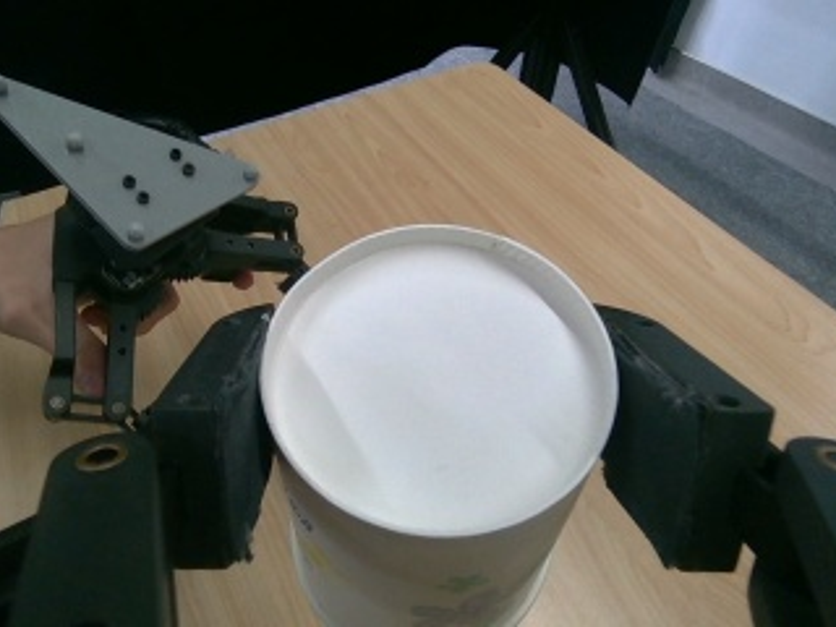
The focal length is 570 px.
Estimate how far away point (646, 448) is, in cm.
7.9
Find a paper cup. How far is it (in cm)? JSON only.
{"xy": [440, 367], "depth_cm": 8.1}
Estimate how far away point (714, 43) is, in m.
1.669
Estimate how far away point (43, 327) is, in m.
0.262
